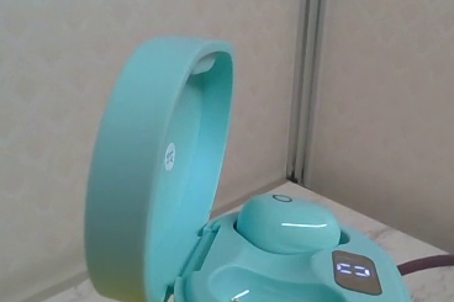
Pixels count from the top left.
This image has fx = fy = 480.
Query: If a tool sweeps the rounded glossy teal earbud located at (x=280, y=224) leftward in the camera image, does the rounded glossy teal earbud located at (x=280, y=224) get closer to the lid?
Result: yes
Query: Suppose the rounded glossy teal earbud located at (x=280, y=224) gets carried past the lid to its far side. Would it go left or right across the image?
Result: left
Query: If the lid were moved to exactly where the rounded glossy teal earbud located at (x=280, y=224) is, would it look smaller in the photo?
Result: yes
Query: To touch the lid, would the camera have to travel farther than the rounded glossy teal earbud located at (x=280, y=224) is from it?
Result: no
